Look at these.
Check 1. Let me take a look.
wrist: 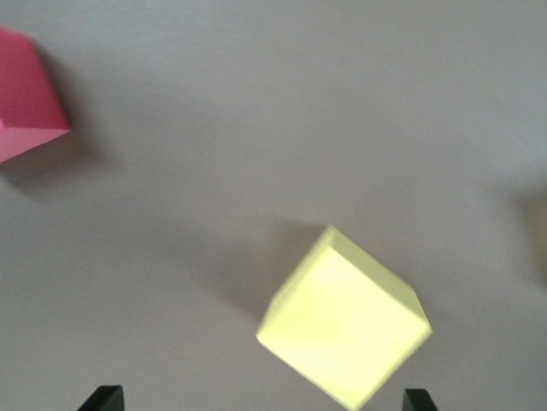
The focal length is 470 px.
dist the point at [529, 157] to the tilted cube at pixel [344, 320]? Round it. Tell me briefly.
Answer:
Around 0.14 m.
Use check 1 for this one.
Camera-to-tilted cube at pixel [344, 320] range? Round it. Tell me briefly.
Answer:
It's roughly 0.22 m from the lens.
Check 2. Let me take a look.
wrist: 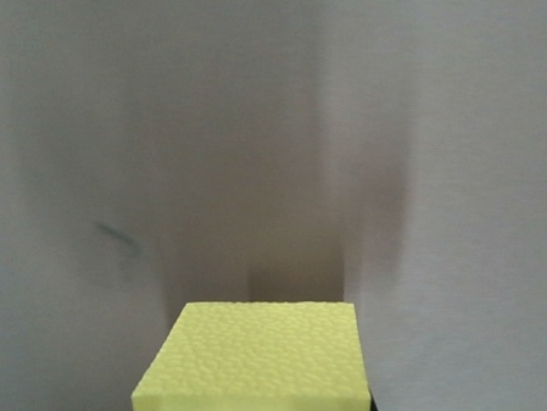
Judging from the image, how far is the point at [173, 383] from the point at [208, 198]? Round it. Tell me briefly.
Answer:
It's about 0.08 m.
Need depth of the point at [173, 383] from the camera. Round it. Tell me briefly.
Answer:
Estimated at 0.12 m.
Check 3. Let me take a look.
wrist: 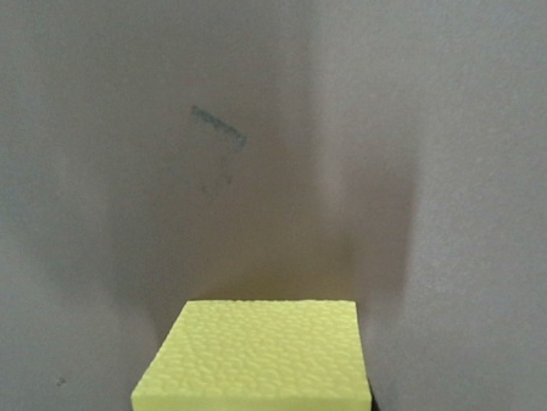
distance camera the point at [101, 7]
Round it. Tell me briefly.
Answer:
0.15 m or so.
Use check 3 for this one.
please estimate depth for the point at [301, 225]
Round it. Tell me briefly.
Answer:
That's 0.16 m.
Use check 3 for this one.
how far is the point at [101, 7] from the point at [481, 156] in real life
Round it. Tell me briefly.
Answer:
Approximately 0.13 m.
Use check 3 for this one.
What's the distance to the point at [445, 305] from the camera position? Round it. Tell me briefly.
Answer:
It's 0.16 m away.
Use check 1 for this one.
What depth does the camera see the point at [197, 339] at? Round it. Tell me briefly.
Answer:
It's 0.30 m away.
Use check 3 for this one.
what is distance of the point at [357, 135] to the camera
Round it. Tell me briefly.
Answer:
Its depth is about 0.15 m.
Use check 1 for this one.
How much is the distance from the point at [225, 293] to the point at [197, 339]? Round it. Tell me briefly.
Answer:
About 0.04 m apart.
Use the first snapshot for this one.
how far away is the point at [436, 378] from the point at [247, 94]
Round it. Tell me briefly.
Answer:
That's roughly 0.20 m.
